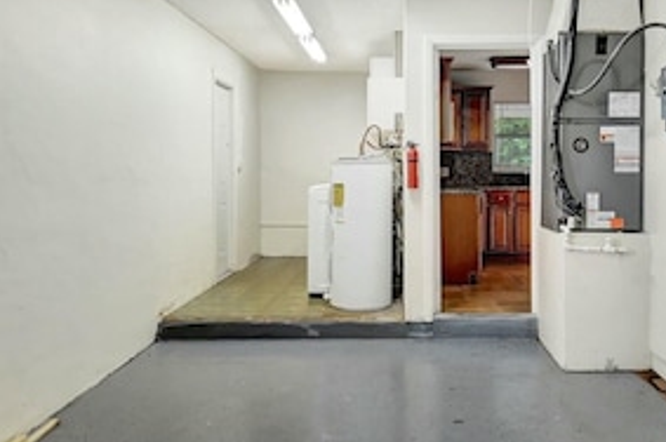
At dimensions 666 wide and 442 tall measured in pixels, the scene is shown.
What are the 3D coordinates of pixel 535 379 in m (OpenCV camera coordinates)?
(1.23, 0.92, 3.18)

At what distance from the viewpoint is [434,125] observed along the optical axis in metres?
3.84

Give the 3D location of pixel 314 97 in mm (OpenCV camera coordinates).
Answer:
(-184, -1650, 6973)

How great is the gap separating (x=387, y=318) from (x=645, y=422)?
1925 millimetres

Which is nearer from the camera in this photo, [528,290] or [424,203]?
[424,203]

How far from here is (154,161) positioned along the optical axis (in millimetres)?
4110

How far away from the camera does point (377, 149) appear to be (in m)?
5.25

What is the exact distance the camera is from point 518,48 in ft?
12.4

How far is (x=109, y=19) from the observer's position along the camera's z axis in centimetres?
339

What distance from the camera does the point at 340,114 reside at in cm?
694

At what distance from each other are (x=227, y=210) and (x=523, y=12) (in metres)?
3.63

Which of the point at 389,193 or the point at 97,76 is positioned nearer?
the point at 97,76

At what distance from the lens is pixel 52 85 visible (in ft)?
9.55

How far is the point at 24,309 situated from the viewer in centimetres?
276

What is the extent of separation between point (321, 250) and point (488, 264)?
2499 mm

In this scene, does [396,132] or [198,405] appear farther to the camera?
[396,132]

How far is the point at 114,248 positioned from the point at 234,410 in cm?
130

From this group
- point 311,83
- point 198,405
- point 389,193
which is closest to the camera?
point 198,405

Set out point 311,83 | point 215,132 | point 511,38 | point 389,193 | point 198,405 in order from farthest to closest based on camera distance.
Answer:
point 311,83 > point 215,132 > point 389,193 > point 511,38 > point 198,405

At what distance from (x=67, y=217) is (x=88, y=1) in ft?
4.03

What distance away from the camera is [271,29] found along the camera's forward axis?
4926 millimetres

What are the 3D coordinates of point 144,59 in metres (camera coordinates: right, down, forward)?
(-1.27, -1.15, 3.86)

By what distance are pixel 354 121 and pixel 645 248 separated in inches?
172
